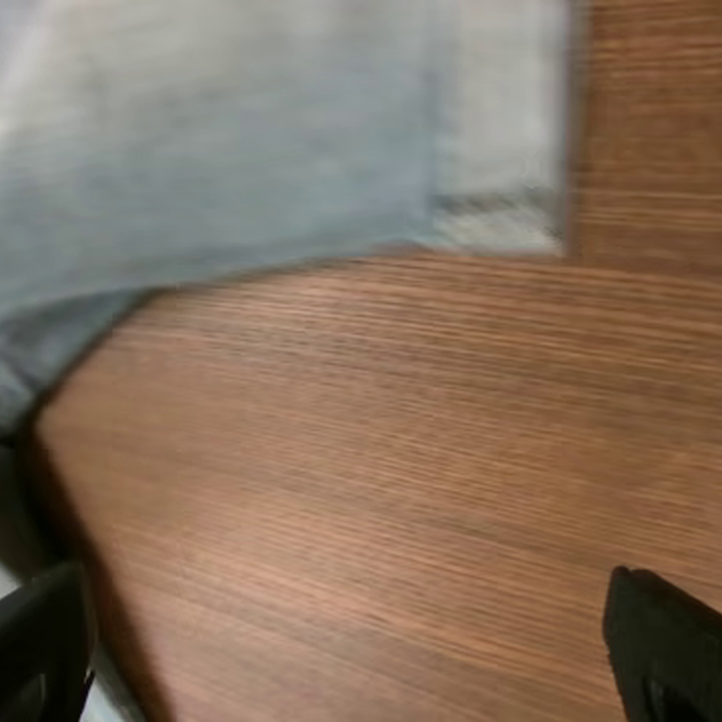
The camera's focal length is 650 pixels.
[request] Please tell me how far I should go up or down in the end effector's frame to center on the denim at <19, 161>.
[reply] up: 31 millimeters
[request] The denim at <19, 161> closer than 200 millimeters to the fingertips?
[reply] no
